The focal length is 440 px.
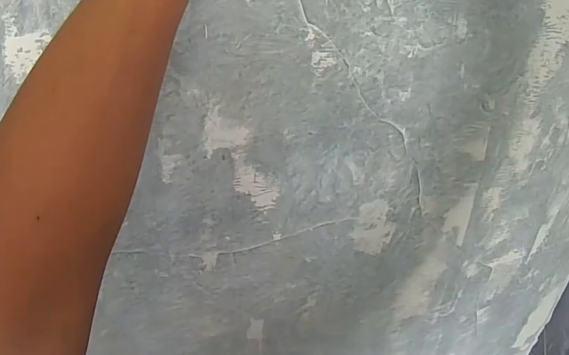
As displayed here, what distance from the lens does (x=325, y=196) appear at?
1.161 feet

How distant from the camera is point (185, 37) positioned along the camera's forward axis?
0.272 meters

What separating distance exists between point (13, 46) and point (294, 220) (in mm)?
252

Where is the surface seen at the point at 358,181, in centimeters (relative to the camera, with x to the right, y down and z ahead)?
(6.0, 0.4, 35.4)

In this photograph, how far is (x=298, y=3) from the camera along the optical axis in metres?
0.278

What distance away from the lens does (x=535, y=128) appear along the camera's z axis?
1.235ft

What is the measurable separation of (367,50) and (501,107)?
0.492ft

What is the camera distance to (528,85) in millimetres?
354

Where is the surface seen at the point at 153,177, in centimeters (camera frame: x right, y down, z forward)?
(-9.6, 0.1, 31.3)

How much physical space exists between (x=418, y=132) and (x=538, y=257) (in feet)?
0.900

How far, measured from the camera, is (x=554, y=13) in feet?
1.070

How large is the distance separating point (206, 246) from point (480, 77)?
26.8 cm

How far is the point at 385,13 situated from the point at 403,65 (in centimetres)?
4.4

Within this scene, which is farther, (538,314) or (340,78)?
(538,314)

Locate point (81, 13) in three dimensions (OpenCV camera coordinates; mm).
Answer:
(-96, -74, 177)

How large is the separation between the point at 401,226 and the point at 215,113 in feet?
0.655

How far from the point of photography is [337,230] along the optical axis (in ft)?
1.222

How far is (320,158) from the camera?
33.7cm

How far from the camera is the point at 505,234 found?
16.97 inches
